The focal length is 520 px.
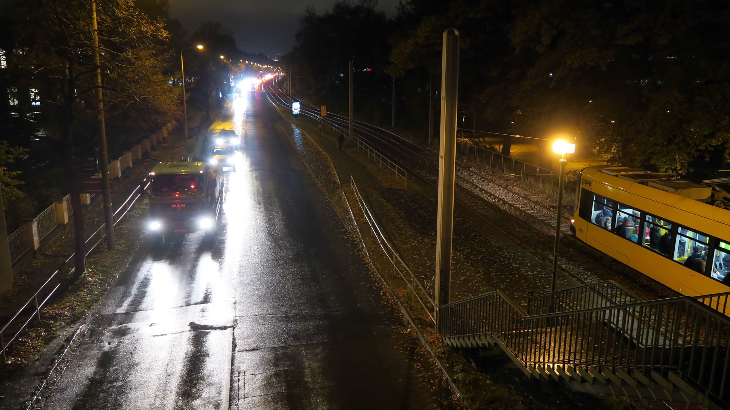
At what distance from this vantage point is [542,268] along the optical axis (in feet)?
49.8

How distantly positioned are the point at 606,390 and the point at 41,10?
1535cm

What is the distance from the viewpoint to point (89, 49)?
14012 millimetres

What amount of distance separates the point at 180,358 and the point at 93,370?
156 centimetres

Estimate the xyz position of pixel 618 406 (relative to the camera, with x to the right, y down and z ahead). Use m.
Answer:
(4.16, 3.31, 8.46)

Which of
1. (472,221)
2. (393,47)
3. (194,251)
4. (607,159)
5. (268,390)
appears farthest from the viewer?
(393,47)

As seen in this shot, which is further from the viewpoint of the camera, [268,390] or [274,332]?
[274,332]

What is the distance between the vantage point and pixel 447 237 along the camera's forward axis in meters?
10.3

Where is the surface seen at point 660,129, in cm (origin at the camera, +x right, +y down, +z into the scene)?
(1165, -298, 2038)

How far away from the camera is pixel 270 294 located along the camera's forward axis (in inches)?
533

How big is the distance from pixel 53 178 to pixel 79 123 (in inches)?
288

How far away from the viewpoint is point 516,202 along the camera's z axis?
22662 mm

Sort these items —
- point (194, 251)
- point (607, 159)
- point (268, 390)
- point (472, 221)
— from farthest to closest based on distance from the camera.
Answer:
point (607, 159)
point (472, 221)
point (194, 251)
point (268, 390)

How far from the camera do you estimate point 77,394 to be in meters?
9.07

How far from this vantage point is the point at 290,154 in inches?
1384

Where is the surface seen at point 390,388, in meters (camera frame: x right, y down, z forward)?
(0.46, 3.26, 9.16)

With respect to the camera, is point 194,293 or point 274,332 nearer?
point 274,332

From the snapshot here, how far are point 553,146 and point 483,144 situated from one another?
2864 centimetres

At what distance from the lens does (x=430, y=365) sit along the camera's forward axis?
9.96 meters

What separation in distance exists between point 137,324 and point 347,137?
33.8 m

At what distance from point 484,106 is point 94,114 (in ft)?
77.4

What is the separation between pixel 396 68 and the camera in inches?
1373

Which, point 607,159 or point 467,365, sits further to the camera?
point 607,159
